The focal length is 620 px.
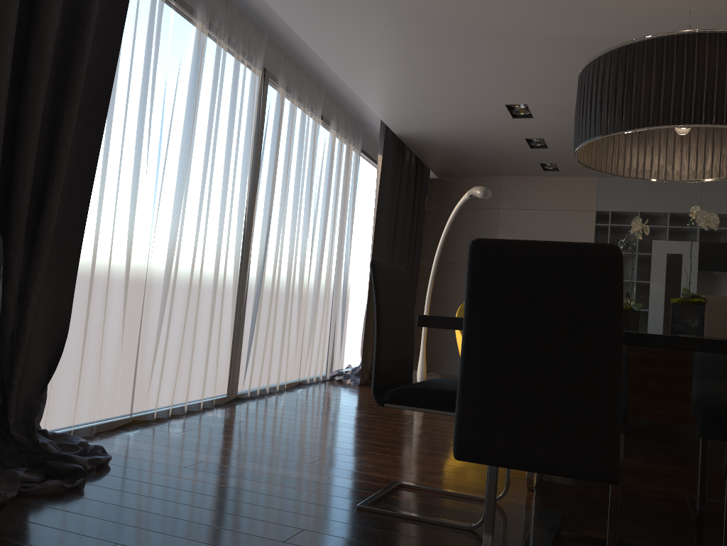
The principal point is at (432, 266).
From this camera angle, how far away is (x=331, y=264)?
6.12 metres

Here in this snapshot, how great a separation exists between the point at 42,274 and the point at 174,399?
58.7 inches

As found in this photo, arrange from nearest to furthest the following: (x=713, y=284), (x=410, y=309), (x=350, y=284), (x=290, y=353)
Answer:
(x=410, y=309) < (x=290, y=353) < (x=350, y=284) < (x=713, y=284)

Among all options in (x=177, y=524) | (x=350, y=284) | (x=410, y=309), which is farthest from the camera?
(x=350, y=284)

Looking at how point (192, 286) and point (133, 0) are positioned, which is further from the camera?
point (192, 286)

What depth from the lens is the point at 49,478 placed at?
2.42 meters

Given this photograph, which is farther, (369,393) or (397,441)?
(369,393)

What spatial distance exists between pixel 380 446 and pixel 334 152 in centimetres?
327

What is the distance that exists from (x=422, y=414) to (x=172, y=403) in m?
1.76

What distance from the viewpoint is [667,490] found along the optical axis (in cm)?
219

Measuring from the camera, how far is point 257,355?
4819 mm

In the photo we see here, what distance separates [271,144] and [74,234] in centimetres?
218

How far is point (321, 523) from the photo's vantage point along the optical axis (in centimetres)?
220

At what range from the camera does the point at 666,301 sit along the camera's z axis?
13.2ft

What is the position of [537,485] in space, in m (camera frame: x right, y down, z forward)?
(0.39, 0.82, 2.33)

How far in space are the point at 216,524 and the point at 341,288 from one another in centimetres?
441

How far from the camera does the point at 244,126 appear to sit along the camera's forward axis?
4.39 metres

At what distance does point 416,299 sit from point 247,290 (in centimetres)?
366

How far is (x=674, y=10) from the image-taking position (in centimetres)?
339

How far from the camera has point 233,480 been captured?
263cm

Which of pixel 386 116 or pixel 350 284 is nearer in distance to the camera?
pixel 386 116

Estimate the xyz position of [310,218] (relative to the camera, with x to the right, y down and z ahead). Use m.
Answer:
(-1.09, -0.43, 5.61)

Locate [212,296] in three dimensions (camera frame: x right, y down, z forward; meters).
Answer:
(-1.44, 0.20, 4.10)
